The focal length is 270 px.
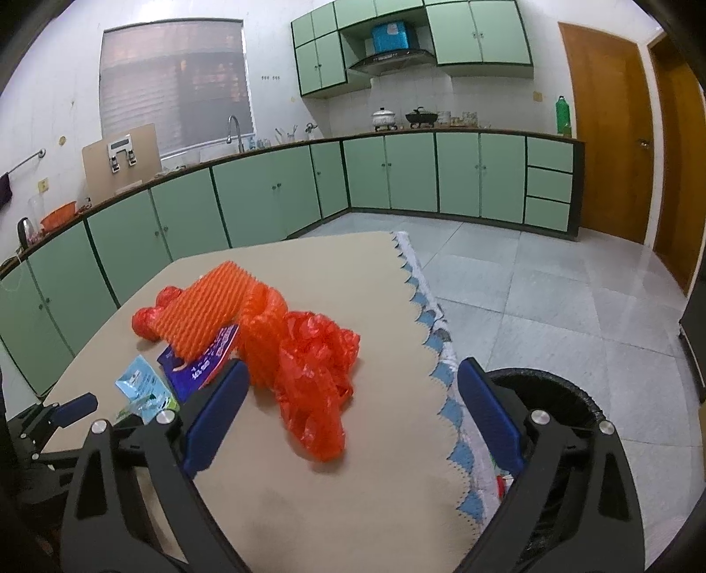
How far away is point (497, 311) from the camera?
1024mm

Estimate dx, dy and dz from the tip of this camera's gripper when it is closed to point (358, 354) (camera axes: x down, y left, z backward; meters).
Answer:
(0.023, -0.002, -0.108)

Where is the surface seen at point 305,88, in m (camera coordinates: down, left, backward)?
(-2.090, 0.521, -2.232)

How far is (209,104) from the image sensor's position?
1.617 meters

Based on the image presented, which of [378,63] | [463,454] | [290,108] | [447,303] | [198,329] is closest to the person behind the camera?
[463,454]

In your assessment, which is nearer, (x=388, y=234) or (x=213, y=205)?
(x=388, y=234)

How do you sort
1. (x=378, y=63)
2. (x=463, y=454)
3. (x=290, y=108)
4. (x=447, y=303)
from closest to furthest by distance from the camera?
(x=463, y=454) < (x=447, y=303) < (x=378, y=63) < (x=290, y=108)

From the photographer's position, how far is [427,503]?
0.379 ft

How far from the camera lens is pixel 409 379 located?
0.665ft

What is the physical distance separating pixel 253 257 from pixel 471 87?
2.473 meters

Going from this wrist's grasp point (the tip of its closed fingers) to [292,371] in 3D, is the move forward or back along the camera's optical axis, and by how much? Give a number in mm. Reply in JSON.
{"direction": "forward", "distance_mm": 21}

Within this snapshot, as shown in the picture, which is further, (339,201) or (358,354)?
(339,201)

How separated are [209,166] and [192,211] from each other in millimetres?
301

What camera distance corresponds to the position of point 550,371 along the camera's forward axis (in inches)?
27.65

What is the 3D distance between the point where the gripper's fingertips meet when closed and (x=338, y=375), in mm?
67

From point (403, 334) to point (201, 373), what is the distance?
19.0 cm

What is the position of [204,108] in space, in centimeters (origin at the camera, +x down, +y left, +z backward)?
(-147.9, 123.3, -160.1)

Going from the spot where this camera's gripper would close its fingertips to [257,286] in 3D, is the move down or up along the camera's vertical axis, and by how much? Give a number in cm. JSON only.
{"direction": "up", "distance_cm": 3.8}

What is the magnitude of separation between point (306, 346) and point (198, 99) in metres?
2.414

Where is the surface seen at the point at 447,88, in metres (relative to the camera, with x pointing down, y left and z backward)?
(-1.841, -0.848, -1.877)

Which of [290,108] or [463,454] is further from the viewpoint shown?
[290,108]

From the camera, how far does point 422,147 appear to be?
189.6cm

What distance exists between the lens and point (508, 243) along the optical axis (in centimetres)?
158.1

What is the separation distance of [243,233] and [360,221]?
102.4 centimetres

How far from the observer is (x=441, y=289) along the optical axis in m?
1.233

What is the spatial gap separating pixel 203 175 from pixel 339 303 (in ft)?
5.141

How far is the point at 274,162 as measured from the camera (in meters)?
1.770
